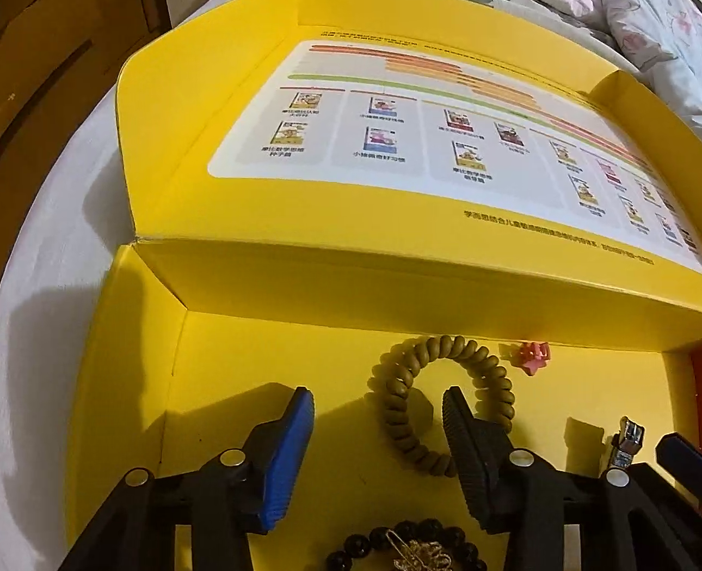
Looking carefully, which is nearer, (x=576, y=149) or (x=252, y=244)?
(x=252, y=244)

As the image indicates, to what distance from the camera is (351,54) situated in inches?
7.39

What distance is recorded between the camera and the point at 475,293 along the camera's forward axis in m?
0.110

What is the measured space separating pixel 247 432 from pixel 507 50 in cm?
34.3

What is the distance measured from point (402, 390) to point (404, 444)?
0.068ft

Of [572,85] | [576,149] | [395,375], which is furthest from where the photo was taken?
[572,85]

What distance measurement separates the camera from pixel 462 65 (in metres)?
0.203

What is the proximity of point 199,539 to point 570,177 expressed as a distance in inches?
7.50

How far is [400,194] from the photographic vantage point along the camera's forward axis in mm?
110

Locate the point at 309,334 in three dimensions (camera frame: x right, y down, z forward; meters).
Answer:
(-0.017, 0.020, 0.140)

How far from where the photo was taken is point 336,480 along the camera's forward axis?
11.2 cm

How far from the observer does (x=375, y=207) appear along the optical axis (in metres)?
0.106

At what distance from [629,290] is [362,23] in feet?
0.915

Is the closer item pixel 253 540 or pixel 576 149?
pixel 253 540

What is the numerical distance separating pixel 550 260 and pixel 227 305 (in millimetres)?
124

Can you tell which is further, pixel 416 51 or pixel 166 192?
pixel 416 51

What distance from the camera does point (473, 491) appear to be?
0.224 ft

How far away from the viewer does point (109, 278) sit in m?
0.089

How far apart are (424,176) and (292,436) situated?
9.8 cm

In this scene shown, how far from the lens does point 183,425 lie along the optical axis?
0.119 m

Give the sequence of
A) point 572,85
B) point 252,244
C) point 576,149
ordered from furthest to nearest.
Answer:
point 572,85 → point 576,149 → point 252,244

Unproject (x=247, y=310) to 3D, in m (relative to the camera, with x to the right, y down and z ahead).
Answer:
(-0.043, 0.010, 0.135)

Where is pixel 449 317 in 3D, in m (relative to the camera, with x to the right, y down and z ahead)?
(0.038, 0.012, 0.126)
